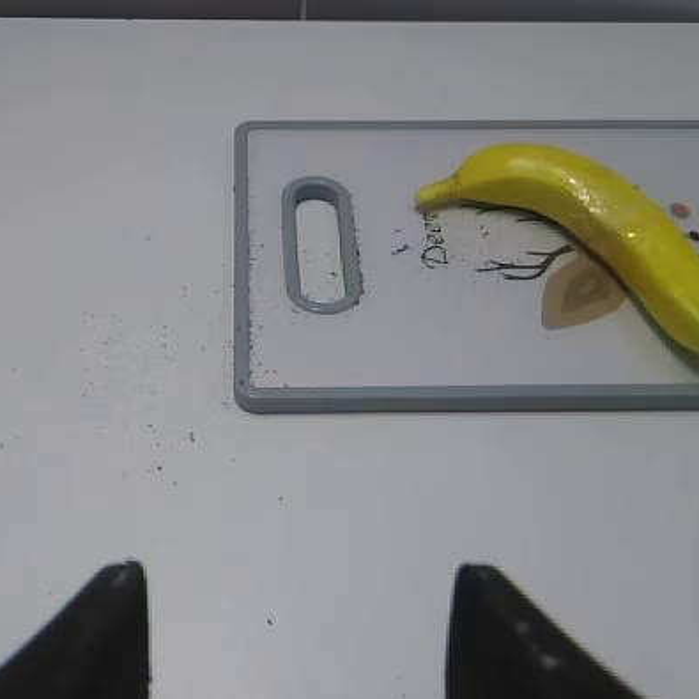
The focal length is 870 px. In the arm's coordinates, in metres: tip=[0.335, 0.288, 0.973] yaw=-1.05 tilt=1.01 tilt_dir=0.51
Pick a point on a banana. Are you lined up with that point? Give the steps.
Banana: at (570, 190)
Spot straight below the gripper: below the picture
Gap right in the picture: about 0.154 m
Gap up in the picture: about 0.331 m
Picture right, in the arm's axes = (cos(yaw), sin(yaw)) = (cos(-1.05), sin(-1.05)) = (0.498, -0.867)
Picture up, in the arm's axes = (-sin(yaw), cos(yaw)) = (0.867, 0.498)
Move = gap right * picture right + gap up * picture up = 0.154 * (0.498, -0.867) + 0.331 * (0.867, 0.498) = (0.364, 0.031) m
Target = tip + move = (0.335, 0.288) + (0.364, 0.031) = (0.699, 0.319) m
Distance to move = sqrt(0.364^2 + 0.031^2) = 0.365 m
Lined up (within 0.02 m)? 0.365 >= 0.02, so no
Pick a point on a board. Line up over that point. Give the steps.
Board: at (468, 308)
Spot straight below the gripper: below the picture
Gap right in the picture: about 0.096 m
Gap up in the picture: about 0.269 m
Picture right, in the arm's axes = (cos(yaw), sin(yaw)) = (cos(-1.05), sin(-1.05)) = (0.498, -0.867)
Picture up, in the arm's axes = (-sin(yaw), cos(yaw)) = (0.867, 0.498)
Move = gap right * picture right + gap up * picture up = 0.096 * (0.498, -0.867) + 0.269 * (0.867, 0.498) = (0.281, 0.051) m
Target = tip + move = (0.335, 0.288) + (0.281, 0.051) = (0.616, 0.339) m
Distance to move = sqrt(0.281^2 + 0.051^2) = 0.286 m
Already lined up (within 0.02 m)? 0.286 >= 0.02, so no
